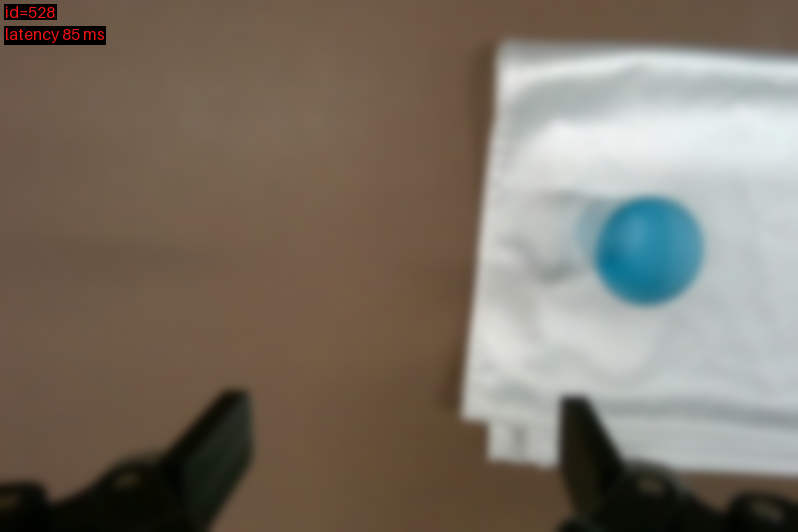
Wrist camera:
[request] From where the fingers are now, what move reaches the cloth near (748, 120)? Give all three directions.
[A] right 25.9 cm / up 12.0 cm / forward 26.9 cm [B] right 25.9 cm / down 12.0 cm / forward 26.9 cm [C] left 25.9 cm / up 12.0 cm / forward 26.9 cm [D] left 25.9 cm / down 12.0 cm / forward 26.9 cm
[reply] A
